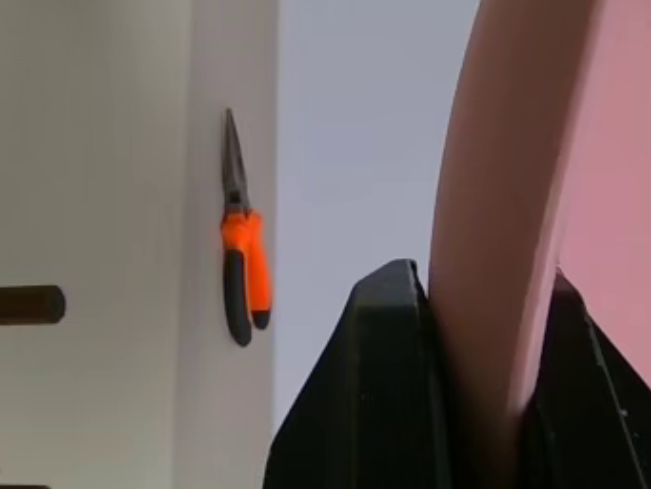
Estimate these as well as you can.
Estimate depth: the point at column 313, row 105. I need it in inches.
About 25.2 inches from the camera.
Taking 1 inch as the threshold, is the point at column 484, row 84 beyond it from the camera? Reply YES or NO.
YES
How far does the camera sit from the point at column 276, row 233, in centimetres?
About 62.9 centimetres.
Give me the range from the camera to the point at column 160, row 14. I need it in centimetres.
The point at column 160, row 14 sits about 41.6 centimetres away.
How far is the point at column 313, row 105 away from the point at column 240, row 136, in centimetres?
roughly 11.1 centimetres
